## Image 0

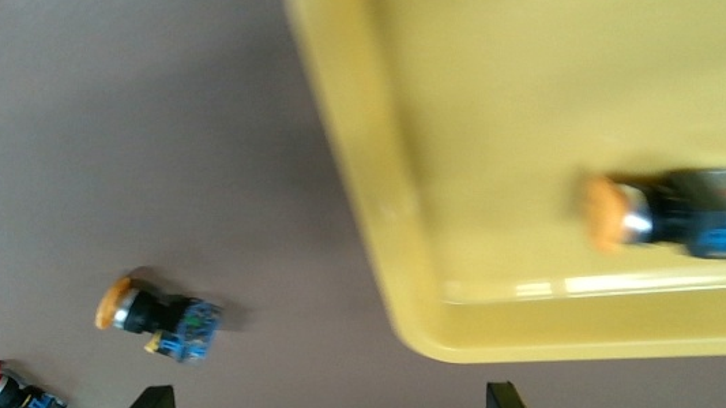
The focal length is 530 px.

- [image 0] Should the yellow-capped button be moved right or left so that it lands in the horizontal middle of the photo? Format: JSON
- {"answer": "left"}
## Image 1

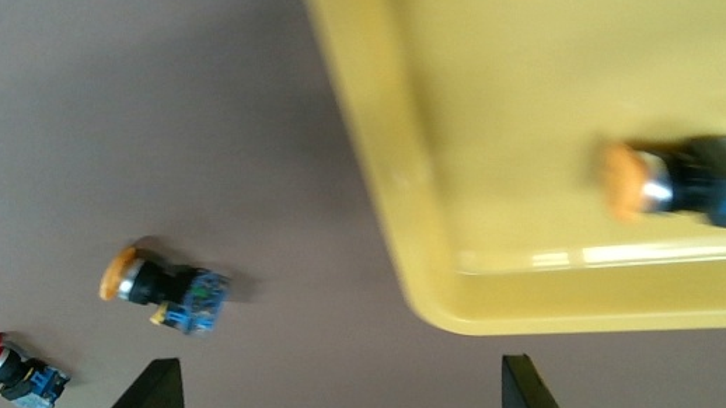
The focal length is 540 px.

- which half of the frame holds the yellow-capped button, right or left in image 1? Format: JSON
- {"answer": "right"}
